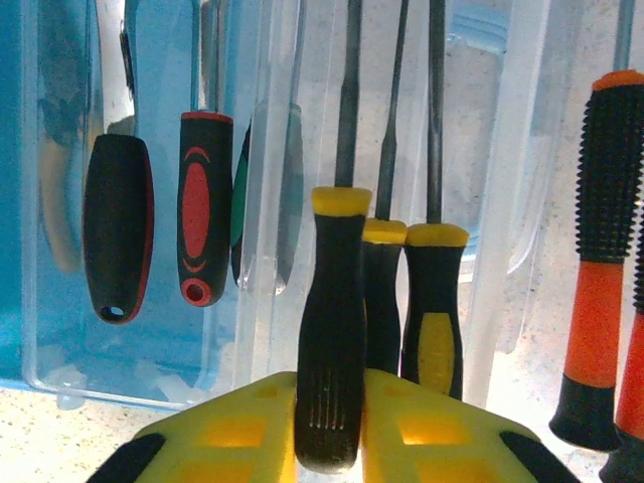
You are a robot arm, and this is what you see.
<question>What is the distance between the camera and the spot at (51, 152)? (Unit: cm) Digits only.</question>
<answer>22.3</answer>
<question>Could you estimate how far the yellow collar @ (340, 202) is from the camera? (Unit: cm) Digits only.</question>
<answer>8.3</answer>
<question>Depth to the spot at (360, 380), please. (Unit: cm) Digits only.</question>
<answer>8.0</answer>
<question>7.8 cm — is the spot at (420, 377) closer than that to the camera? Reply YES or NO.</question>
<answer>NO.</answer>
